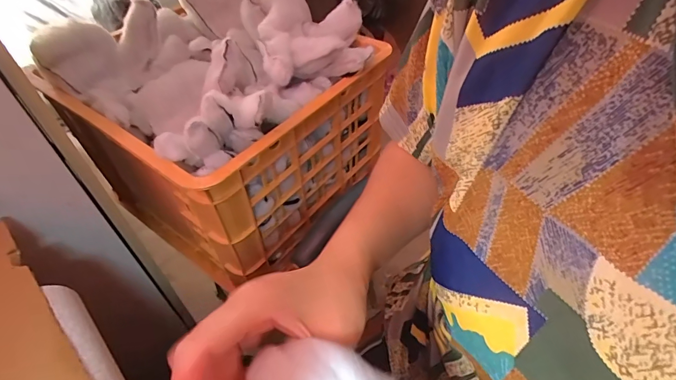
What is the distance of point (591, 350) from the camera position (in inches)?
7.39

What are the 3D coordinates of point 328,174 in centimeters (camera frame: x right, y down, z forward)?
(-1.5, -2.4, 59.7)

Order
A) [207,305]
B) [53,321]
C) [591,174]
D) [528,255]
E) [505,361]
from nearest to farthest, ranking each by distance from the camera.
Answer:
[591,174], [528,255], [505,361], [53,321], [207,305]

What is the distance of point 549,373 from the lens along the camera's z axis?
0.694 feet

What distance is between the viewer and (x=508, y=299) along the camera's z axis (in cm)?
22.0

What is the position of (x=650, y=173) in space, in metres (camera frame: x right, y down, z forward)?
(0.124, -0.007, 0.151)

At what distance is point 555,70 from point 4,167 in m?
0.506

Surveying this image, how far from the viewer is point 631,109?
148mm

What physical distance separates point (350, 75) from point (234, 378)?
0.410 meters

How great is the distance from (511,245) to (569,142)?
6.6 cm

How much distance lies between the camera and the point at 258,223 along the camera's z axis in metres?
0.494

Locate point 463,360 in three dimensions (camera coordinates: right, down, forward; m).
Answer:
(0.099, 0.135, 0.300)

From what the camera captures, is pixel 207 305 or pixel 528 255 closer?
pixel 528 255

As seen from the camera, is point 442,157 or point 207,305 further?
point 207,305

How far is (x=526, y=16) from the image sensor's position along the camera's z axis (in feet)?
0.587

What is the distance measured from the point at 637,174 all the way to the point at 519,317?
0.103 m

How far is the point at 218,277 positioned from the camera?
63.9 centimetres

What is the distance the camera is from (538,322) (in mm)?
208

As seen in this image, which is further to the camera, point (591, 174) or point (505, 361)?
point (505, 361)

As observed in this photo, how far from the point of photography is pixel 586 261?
179 millimetres

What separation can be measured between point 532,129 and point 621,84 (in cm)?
4.2

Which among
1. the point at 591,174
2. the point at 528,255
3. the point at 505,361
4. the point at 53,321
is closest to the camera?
the point at 591,174

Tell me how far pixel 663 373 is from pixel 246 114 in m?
0.377
